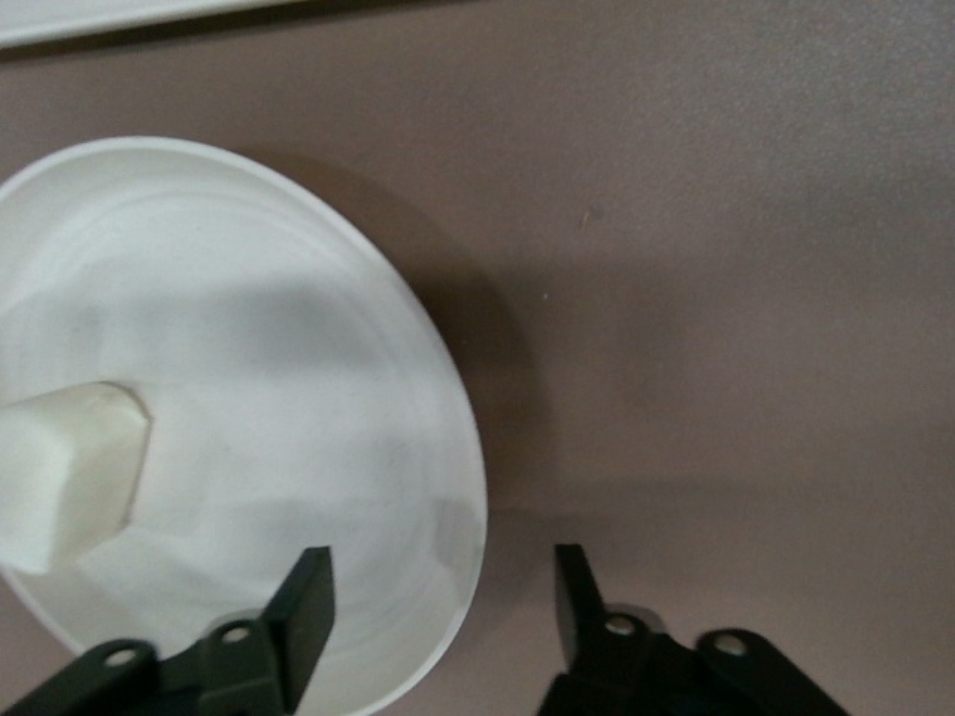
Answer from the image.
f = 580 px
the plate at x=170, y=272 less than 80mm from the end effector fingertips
Nope

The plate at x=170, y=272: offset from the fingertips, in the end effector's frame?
92mm left, 85mm up and 38mm forward

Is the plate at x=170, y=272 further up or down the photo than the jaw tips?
Up

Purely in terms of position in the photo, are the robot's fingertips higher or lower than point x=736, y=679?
Higher

